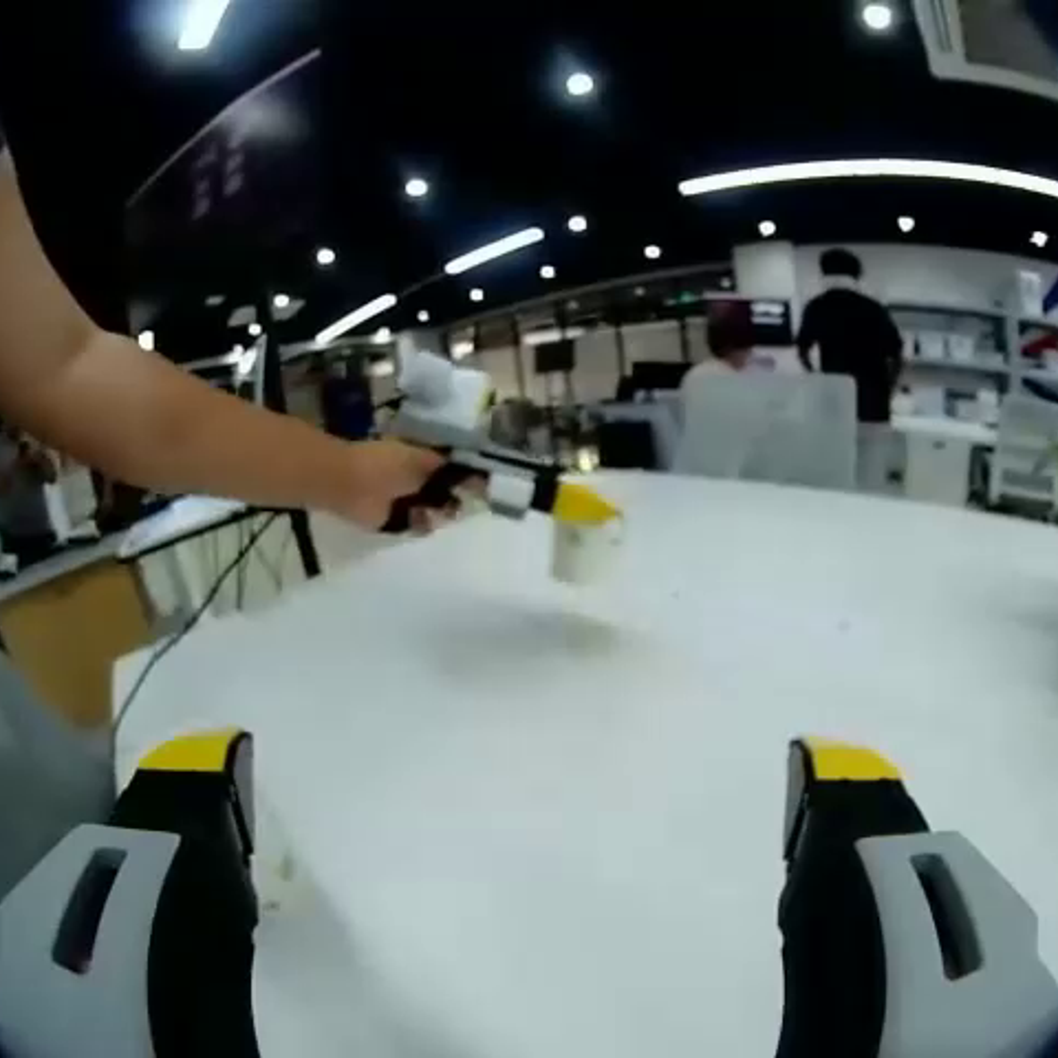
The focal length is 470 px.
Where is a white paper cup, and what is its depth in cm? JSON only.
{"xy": [587, 549], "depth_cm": 36.9}
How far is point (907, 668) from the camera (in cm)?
30.1
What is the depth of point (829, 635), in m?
0.382
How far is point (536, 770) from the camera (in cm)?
29.6
